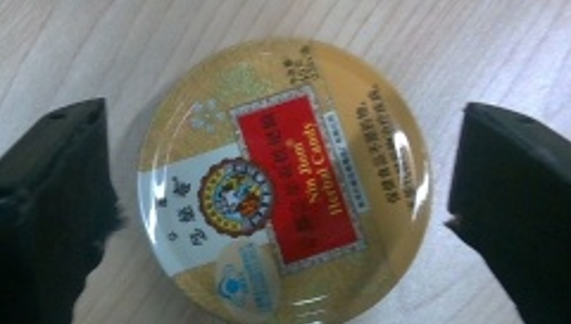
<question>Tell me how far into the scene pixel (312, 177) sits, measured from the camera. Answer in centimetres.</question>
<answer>About 12.3cm from the camera.</answer>
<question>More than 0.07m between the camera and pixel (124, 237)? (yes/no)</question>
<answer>yes</answer>
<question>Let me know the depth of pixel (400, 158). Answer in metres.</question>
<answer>The depth is 0.125m.</answer>
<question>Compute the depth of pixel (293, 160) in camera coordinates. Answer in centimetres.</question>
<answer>That's 12.3cm.</answer>
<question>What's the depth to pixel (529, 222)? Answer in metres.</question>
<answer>Roughly 0.084m.</answer>
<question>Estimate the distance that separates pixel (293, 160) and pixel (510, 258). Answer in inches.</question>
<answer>That's roughly 2.0in.</answer>
